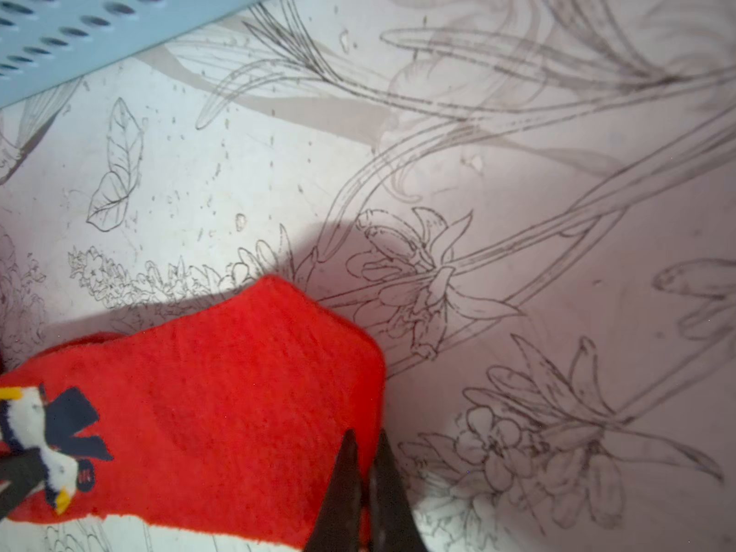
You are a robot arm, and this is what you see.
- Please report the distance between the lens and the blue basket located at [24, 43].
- About 4.7 inches.
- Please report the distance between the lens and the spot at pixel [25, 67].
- About 5.5 inches.
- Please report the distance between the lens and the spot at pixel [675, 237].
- About 2.7 inches.
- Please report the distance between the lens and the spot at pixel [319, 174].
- About 4.1 inches.
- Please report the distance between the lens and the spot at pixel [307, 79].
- About 4.0 inches.
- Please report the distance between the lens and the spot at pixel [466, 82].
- About 3.3 inches.
